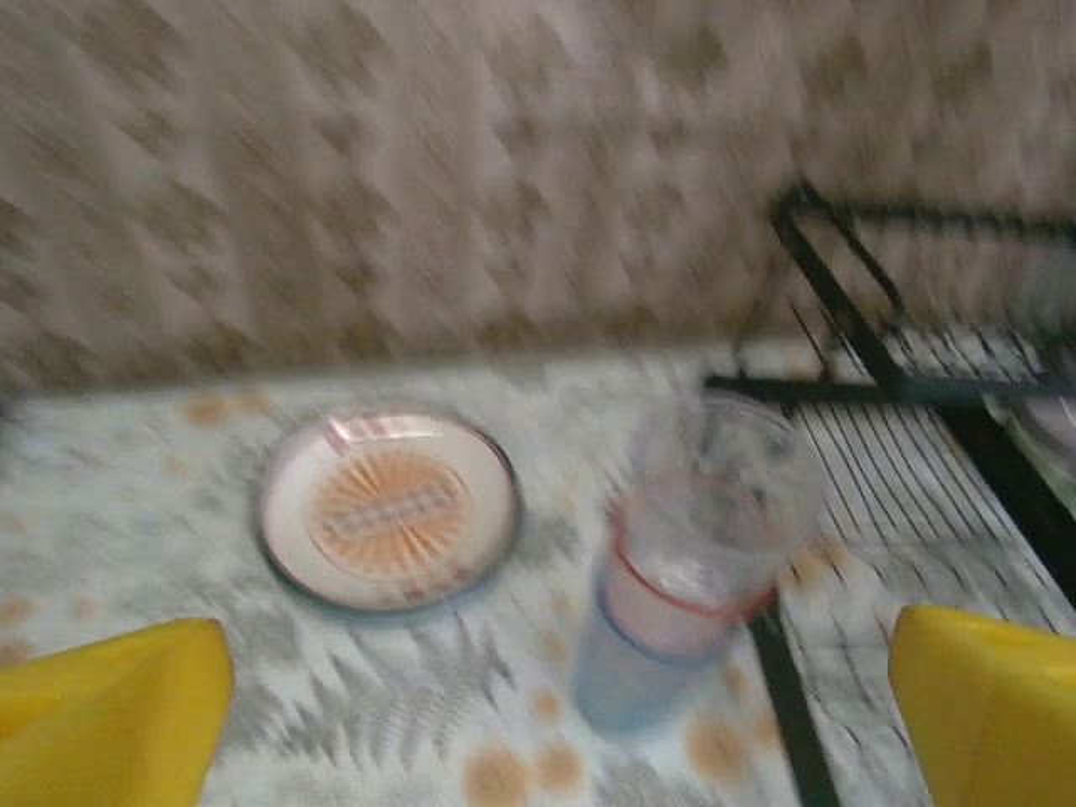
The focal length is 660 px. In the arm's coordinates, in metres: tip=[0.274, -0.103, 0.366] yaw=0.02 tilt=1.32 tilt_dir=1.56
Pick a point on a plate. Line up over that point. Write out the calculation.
Plate: at (390, 510)
Spot straight below the gripper: below the picture
Error right in the picture ≈ -0.088 m
Error up in the picture ≈ 0.288 m
Picture right, in the arm's axes = (cos(yaw), sin(yaw)) = (cos(0.02), sin(0.02)) = (1.000, 0.020)
Picture up, in the arm's axes = (-sin(yaw), cos(yaw)) = (-0.020, 1.000)
Move = error right * picture right + error up * picture up = -0.088 * (1.000, 0.020) + 0.288 * (-0.020, 1.000) = (-0.094, 0.286) m
Target = tip + move = (0.274, -0.103) + (-0.094, 0.286) = (0.180, 0.183) m
Length of the move = sqrt((-0.094)^2 + 0.286^2) = 0.301 m
Lined up to begin with (within 0.02 m)? 0.301 >= 0.02, so no
